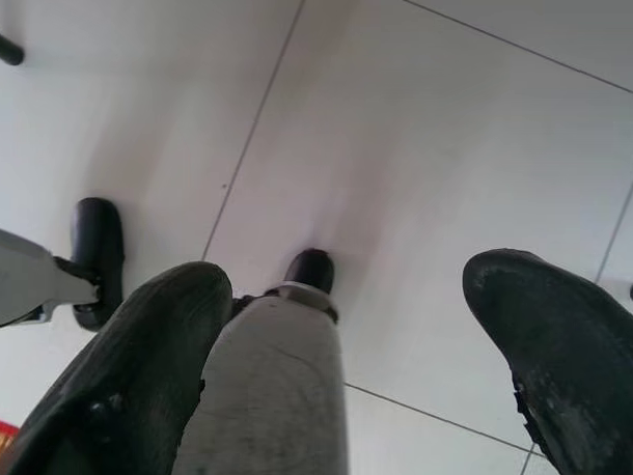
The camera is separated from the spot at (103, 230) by 62.1cm.
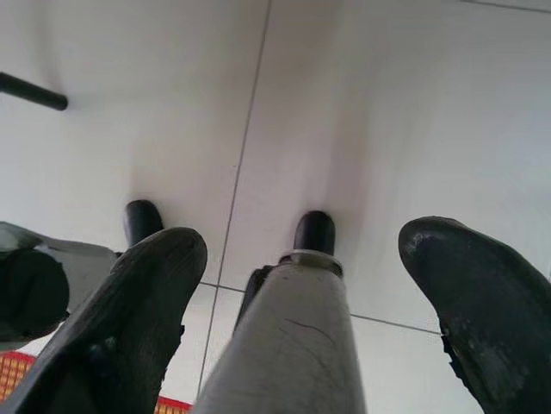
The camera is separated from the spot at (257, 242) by 65.7cm.
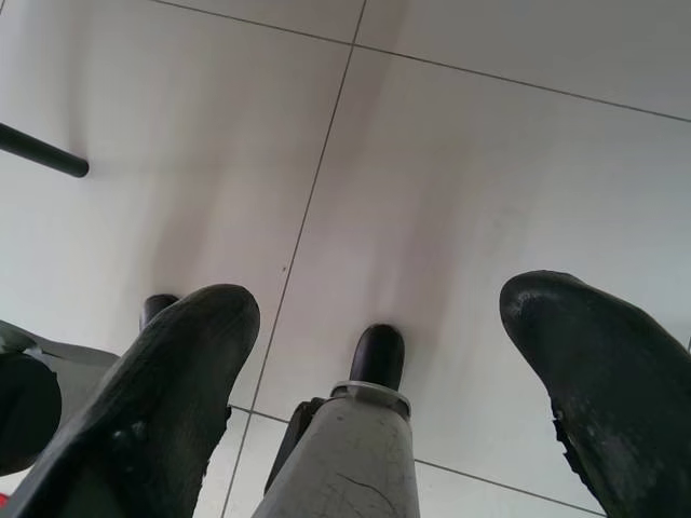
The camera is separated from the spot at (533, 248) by 64.3cm.
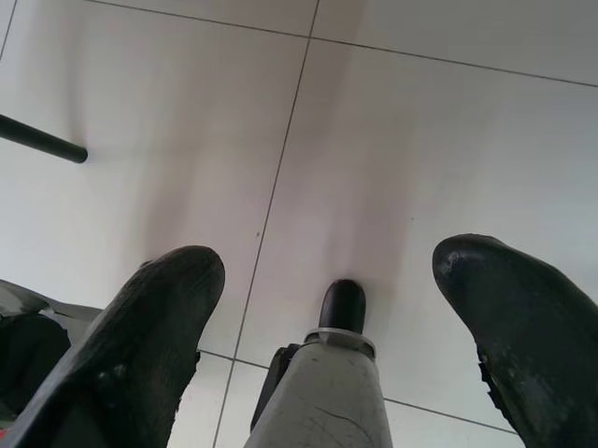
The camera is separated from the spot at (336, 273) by 63.8cm.
